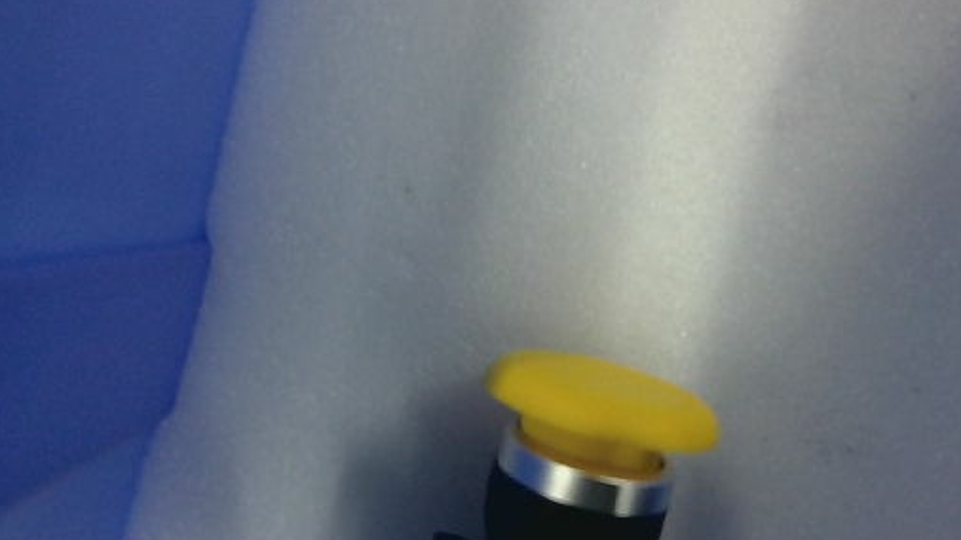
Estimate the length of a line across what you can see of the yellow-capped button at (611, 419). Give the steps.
Actual size ≈ 4.2 cm
Edges: (486, 378), (701, 450)
Size in pixels = √((701 - 486)² + (450 - 378)²) = 227 px
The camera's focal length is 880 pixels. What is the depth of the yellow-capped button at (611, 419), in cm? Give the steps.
Depth = focal length × actual size / size in pixels = 880 × 4.2 / 227 = 16.3 cm
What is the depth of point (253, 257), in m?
0.174
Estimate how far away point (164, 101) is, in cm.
14.0
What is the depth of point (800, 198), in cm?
17.5
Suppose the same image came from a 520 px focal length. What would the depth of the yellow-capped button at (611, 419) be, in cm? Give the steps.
Depth = focal length × actual size / size in pixels = 520 × 4.2 / 227 = 9.6 cm
